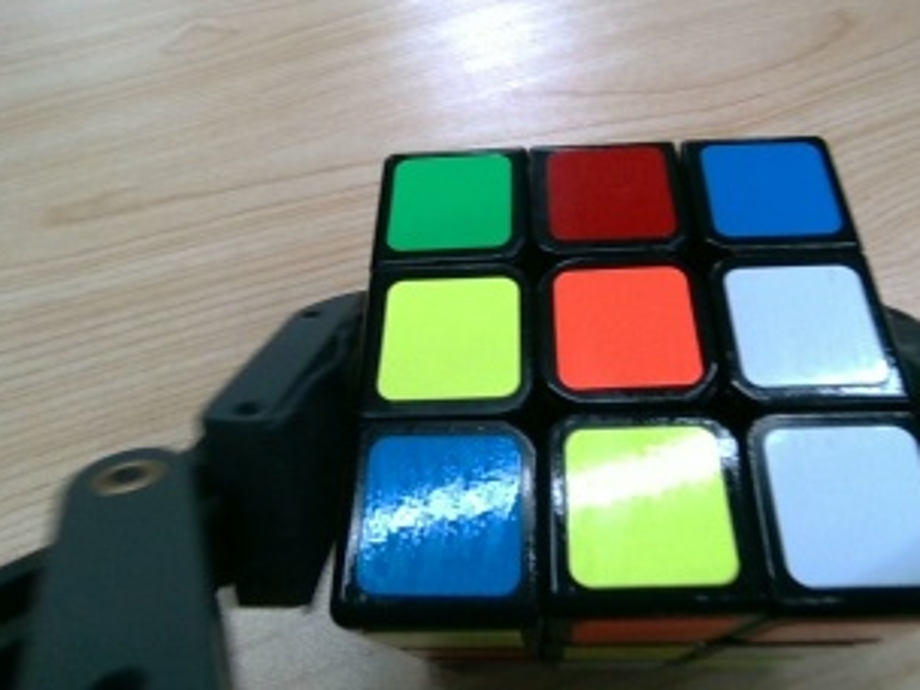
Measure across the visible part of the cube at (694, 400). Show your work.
Real span ≈ 5.3 cm
Edge pixels: (356, 415), (909, 391)
Span in pixels = √((909 - 356)² + (415 - 391)²) = 554 px
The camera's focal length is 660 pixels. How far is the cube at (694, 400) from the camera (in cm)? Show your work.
Depth = focal length × real span / span in pixels = 660 × 5.3 / 554 = 6.3 cm
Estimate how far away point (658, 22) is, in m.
0.186
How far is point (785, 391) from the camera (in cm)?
6.3
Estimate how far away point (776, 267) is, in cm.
6.9
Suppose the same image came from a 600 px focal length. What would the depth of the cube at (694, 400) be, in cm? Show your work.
Depth = focal length × real span / span in pixels = 600 × 5.3 / 554 = 5.7 cm
